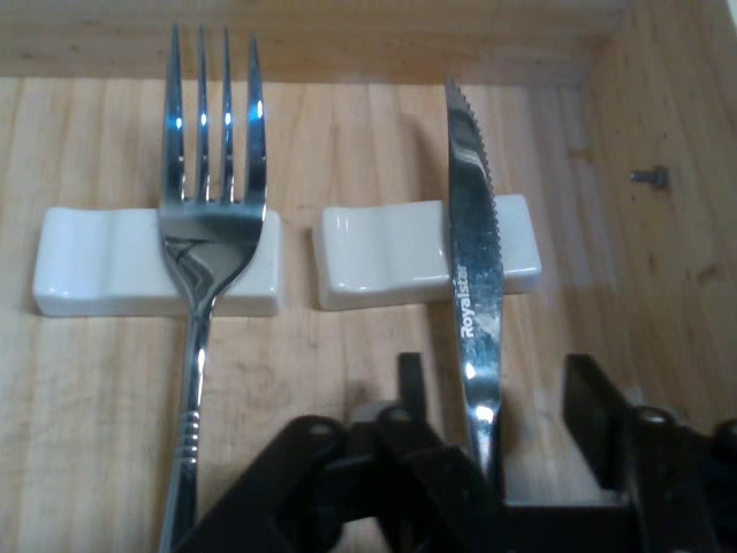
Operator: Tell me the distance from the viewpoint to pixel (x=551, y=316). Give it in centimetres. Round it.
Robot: 24 cm from the camera.
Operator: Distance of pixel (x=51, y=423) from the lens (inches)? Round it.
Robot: I'd say 8 in.
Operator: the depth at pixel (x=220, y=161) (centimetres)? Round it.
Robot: Roughly 22 cm from the viewpoint.
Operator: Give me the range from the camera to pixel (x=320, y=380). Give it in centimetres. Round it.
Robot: Pixel (x=320, y=380) sits about 23 cm away.
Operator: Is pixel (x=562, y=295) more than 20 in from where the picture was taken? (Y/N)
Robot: N
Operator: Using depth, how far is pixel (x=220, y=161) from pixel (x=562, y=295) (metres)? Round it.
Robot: I get 0.13 m.
